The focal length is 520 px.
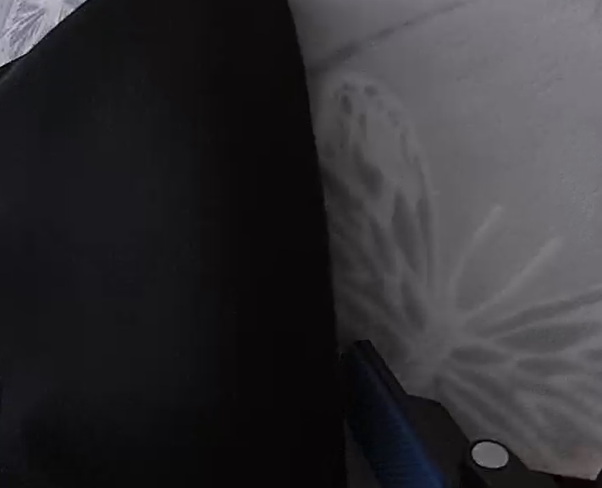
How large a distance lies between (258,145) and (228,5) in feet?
0.145

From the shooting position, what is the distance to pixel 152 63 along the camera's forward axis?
5.43 inches

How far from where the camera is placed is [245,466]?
10.9 centimetres

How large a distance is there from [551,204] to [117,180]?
114 millimetres

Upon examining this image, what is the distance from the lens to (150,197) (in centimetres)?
13.2

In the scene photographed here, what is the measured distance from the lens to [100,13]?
147 mm

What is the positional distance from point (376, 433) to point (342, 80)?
94mm

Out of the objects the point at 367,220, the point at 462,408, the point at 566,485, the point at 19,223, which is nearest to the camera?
the point at 566,485

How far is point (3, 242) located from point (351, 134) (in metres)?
0.120

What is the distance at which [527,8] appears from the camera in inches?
4.85

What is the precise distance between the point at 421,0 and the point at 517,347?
0.322 ft

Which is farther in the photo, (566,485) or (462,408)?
(462,408)

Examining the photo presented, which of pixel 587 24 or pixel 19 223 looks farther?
pixel 19 223

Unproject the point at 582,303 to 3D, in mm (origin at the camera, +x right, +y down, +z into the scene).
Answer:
(62, 13, 100)

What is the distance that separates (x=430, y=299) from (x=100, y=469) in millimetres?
93

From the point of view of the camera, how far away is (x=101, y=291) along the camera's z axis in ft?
0.446

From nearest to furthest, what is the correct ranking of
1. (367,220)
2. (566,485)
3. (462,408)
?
(566,485), (462,408), (367,220)

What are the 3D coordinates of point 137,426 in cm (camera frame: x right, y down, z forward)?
(-3.9, 4.7, 12.1)

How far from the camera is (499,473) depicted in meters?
0.077

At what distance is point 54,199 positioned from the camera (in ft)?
0.496

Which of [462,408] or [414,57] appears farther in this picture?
[414,57]

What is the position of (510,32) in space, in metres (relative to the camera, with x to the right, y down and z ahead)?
(0.059, -0.054, 0.124)

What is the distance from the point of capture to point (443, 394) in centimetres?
10.8
